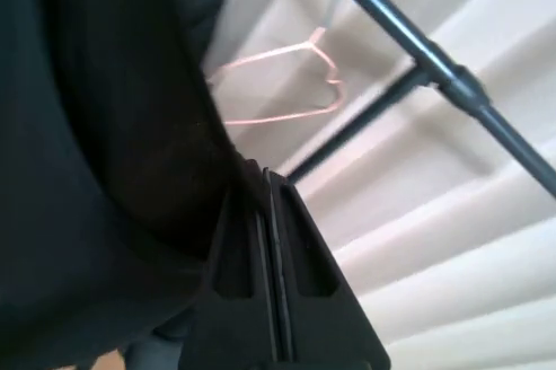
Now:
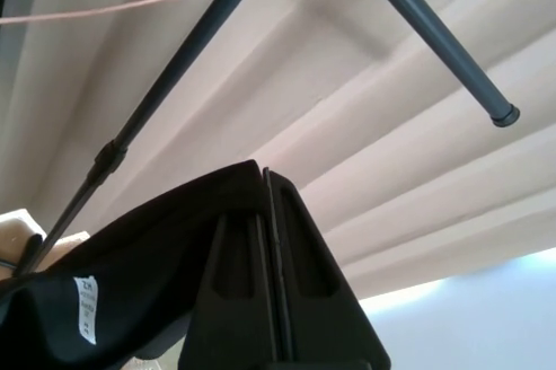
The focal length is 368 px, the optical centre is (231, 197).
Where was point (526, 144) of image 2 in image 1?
out of view
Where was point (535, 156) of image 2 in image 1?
out of view
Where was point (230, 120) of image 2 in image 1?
[333, 208]
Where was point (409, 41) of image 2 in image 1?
[512, 164]
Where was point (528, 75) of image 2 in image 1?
out of view
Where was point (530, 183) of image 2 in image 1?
out of view
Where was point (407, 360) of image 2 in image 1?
out of view
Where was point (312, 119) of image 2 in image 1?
[411, 219]
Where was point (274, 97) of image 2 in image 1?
[377, 195]
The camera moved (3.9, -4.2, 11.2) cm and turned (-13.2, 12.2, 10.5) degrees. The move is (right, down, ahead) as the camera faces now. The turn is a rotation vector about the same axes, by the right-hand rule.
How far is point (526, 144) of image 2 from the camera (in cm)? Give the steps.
Match in image 1: out of view, so can't triangulate
Depth ≈ 71.3 cm
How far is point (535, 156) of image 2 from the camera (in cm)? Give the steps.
Match in image 1: out of view, so can't triangulate
Depth ≈ 72.9 cm
